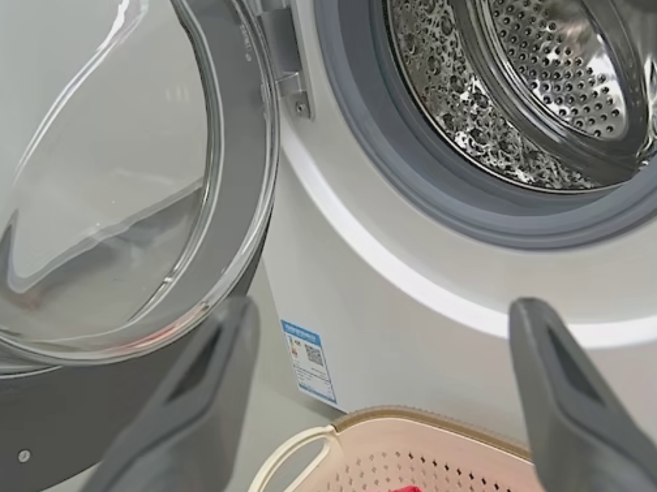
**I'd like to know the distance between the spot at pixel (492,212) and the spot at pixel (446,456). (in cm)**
23.8 centimeters.

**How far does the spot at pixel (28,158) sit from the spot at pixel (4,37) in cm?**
6.4 centimeters.

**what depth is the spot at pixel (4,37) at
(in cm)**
36.1 centimeters.

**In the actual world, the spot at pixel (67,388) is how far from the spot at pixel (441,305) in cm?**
32.7 centimeters.

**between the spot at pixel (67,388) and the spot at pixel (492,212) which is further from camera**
The spot at pixel (492,212).

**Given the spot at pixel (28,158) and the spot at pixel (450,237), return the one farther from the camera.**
The spot at pixel (450,237).

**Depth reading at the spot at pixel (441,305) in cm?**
59.2 centimeters.

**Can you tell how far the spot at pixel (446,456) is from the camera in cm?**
59.3 centimeters.

